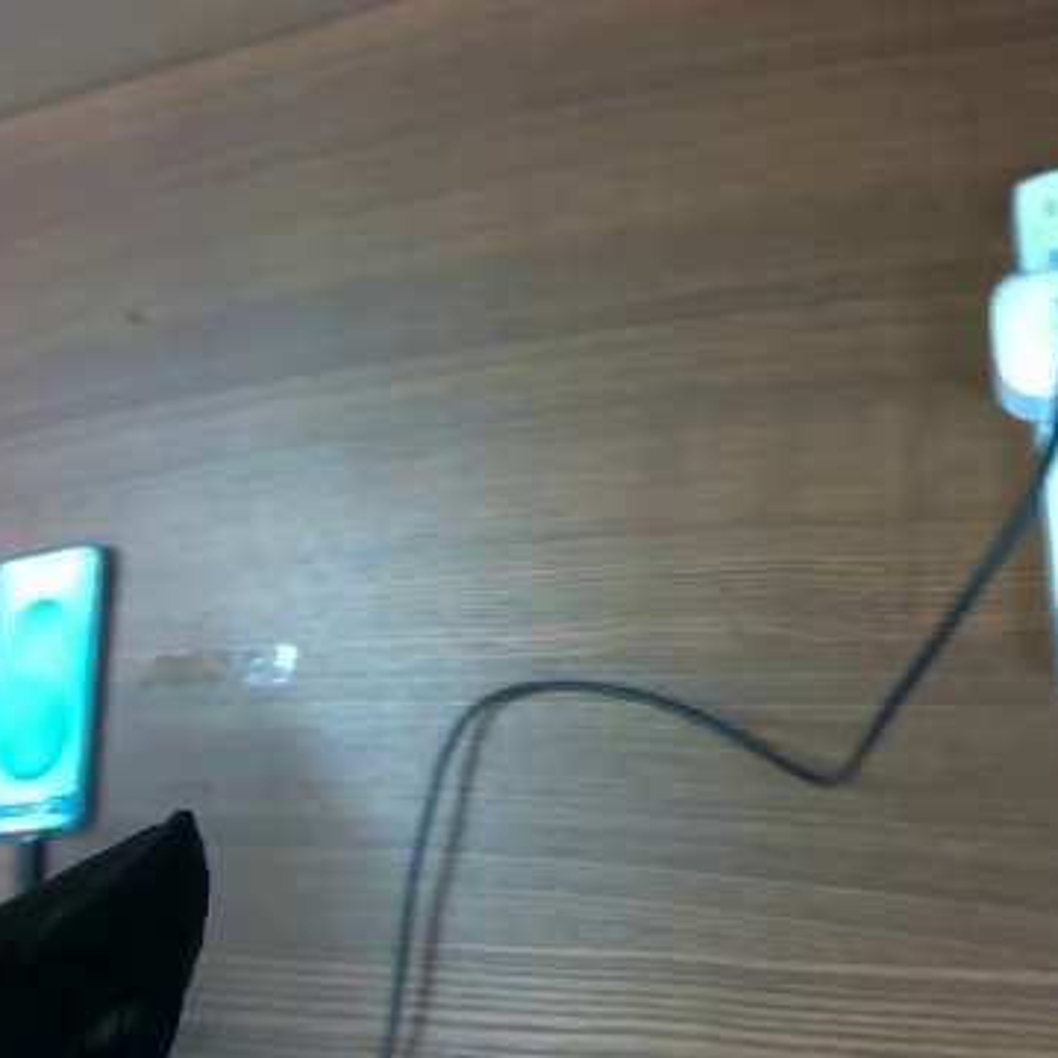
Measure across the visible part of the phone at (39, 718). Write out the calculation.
Real span ≈ 14.4 cm
Endpoints: (29, 834), (55, 550)
Span in pixels = √((55 − 29)² + (834 − 550)²) = 285 px
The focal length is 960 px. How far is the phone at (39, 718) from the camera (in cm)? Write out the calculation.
Distance = focal length × real span ÷ span in pixels = 960 × 14.4 ÷ 285 = 48.5 cm
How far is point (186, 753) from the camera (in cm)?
45.4
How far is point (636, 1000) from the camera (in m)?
0.36
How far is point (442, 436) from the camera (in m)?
0.46
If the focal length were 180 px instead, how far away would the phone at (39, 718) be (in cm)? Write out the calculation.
Distance = focal length × real span ÷ span in pixels = 180 × 14.4 ÷ 285 = 9.1 cm
